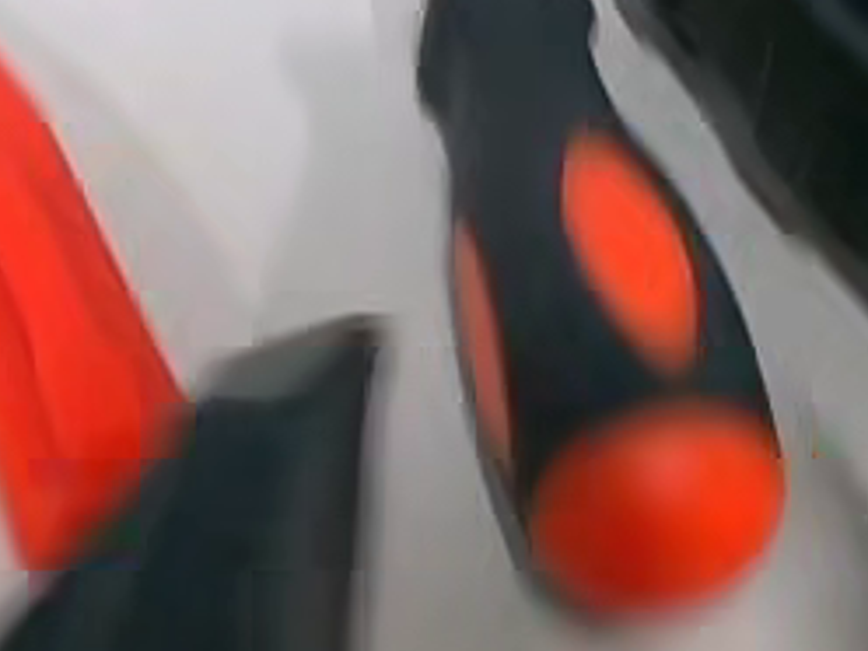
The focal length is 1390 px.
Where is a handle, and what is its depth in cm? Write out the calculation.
Position in the image: (600, 323)
Endpoints: (453, 320), (709, 246)
Size in the image = sqrt((709 - 453)^2 + (320 - 246)^2) = 266 px
Actual size: about 2.6 cm
Depth = focal length * actual size / size in the image = 1390 * 2.6 / 266 = 13.6 cm
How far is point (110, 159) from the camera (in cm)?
15.9
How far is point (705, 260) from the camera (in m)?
0.133
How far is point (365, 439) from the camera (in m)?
0.111
